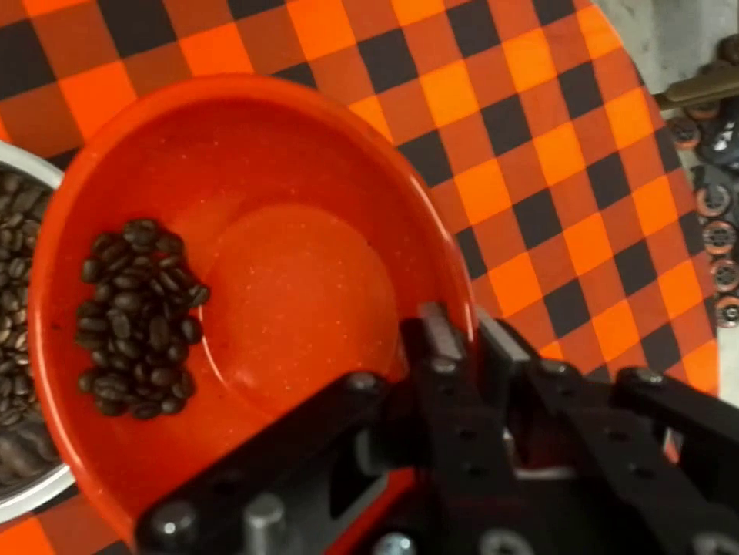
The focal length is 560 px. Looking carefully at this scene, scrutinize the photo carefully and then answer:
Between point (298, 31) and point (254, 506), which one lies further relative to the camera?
point (298, 31)

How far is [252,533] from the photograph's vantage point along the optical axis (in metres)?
0.083

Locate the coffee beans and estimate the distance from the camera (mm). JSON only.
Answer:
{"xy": [137, 327], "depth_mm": 201}

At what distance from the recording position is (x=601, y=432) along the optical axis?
0.100 metres

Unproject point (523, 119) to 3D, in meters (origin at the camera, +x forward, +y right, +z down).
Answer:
(0.461, 0.124, -0.127)

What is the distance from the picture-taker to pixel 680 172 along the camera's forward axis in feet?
1.709

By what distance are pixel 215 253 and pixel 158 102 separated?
0.067 m

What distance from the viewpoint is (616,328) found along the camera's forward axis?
502mm

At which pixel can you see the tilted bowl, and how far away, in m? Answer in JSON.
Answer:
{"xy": [306, 293], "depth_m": 0.214}

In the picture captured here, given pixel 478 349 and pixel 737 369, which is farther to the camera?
pixel 737 369

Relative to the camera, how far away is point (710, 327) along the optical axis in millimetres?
541

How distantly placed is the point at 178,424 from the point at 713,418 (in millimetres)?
174

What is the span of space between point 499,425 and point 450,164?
14.18 inches

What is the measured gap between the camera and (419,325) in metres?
0.161

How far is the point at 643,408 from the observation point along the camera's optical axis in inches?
4.61

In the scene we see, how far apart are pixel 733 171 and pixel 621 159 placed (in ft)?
3.702

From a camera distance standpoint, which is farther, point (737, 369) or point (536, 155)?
point (737, 369)

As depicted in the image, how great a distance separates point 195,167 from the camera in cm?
19.9

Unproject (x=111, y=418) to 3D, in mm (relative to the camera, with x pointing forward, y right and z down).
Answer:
(196, -91, 50)
